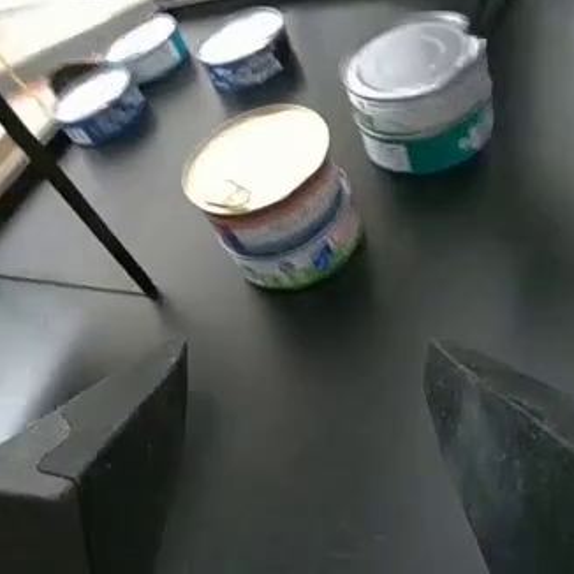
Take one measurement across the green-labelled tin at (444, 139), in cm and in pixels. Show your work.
True size: about 7.5 cm
Edge pixels: (368, 154), (489, 131)
Size in pixels = sqrt((489 - 368)^2 + (154 - 131)^2) = 123 px
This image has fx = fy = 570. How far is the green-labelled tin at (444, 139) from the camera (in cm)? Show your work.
Depth = focal length * true size / size in pixels = 570 * 7.5 / 123 = 34.8 cm
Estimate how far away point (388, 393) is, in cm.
27.9
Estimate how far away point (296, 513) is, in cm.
25.8
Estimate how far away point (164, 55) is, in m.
0.585
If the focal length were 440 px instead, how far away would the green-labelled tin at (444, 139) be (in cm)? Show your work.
Depth = focal length * true size / size in pixels = 440 * 7.5 / 123 = 26.8 cm
